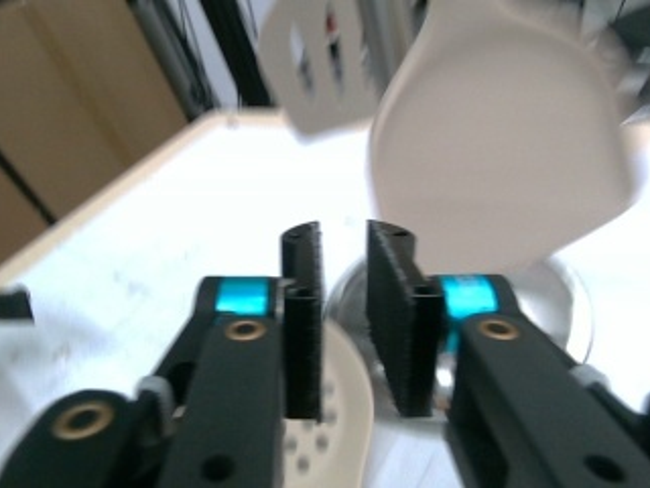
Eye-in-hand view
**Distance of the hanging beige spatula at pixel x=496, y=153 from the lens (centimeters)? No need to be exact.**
19 cm

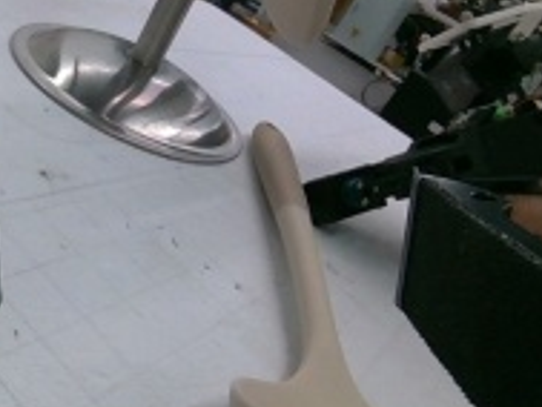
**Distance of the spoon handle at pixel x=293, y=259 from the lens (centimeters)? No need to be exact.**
28 cm

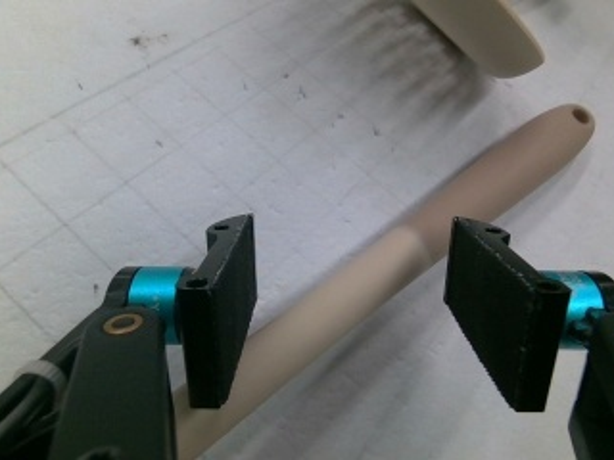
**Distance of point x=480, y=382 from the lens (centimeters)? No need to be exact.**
12 cm

